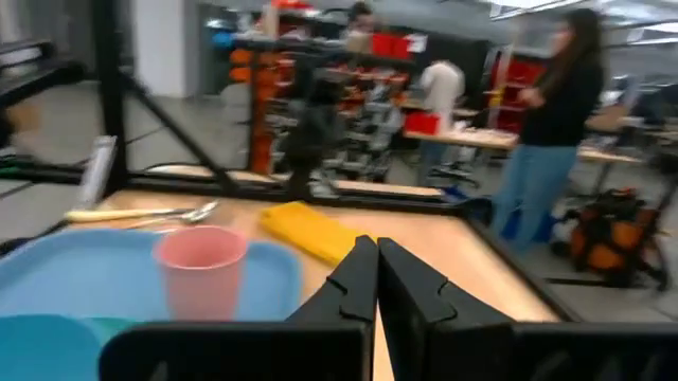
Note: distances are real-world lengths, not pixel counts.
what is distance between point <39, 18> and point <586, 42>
17.0 ft.
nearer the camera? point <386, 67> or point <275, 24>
Point <386, 67>.
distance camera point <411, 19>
14.2 ft.
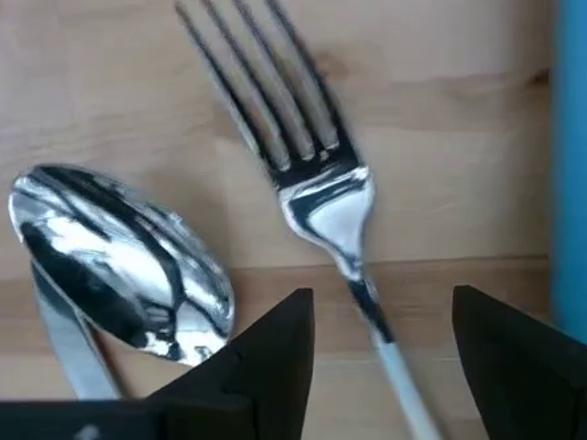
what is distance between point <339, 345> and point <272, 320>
0.2 ft.
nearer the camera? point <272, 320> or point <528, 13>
Point <272, 320>.
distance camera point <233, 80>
0.4 ft.
